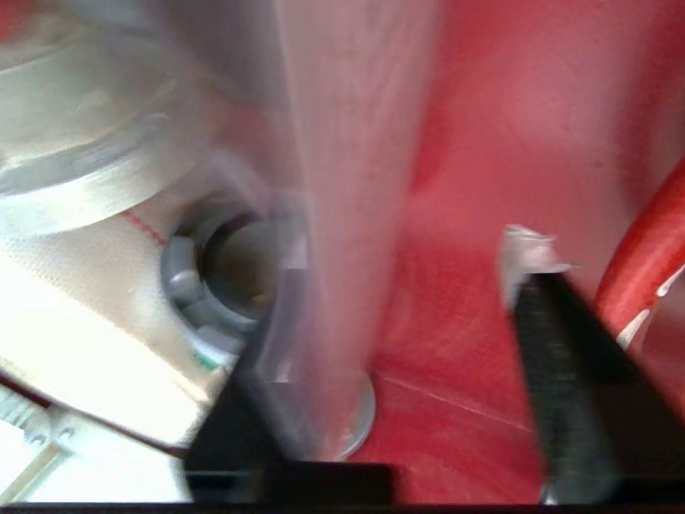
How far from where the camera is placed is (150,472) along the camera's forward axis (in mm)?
369

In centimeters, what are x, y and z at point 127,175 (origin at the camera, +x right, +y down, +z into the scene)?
(-6.0, -2.3, 13.8)

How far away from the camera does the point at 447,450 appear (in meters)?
0.404

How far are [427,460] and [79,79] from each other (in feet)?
1.264

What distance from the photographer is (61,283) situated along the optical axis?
0.658ft

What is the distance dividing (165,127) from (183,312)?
0.319 feet

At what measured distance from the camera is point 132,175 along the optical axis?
13.9cm

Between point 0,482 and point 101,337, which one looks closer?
point 101,337

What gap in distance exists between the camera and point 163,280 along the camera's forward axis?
0.705 ft

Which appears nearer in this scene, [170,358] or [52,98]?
[52,98]

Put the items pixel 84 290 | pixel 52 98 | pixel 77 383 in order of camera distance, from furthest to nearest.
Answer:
pixel 77 383 > pixel 84 290 > pixel 52 98

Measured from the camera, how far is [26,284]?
0.203 metres

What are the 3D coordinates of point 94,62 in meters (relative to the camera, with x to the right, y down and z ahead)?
(-0.064, -0.050, 0.127)

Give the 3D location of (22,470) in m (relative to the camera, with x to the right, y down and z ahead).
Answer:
(-0.236, 0.159, 0.367)

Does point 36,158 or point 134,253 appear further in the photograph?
point 134,253

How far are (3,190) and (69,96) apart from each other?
31mm

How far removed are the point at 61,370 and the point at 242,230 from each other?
0.541ft

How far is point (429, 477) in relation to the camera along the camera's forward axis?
39.9 cm

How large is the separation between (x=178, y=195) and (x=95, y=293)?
2.30 inches

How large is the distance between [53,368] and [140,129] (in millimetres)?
233

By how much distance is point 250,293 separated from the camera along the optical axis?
0.232 m

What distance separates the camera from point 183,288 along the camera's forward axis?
0.214 meters

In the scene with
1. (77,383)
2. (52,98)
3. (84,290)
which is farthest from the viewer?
(77,383)
